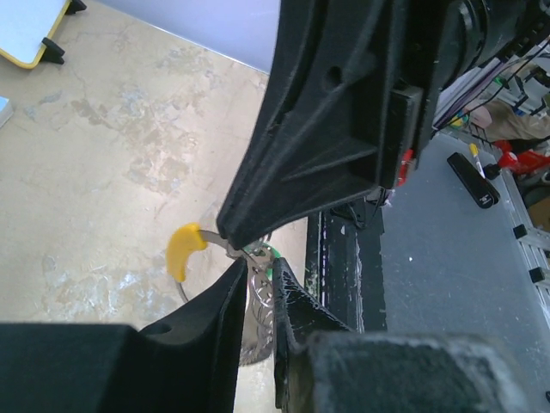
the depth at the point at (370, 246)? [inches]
approx. 23.3 inches
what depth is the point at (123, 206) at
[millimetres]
approx. 462 millimetres
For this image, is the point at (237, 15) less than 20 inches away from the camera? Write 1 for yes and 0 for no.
0
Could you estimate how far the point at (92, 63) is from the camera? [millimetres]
approx. 575 millimetres
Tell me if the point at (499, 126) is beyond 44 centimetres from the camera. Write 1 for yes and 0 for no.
1
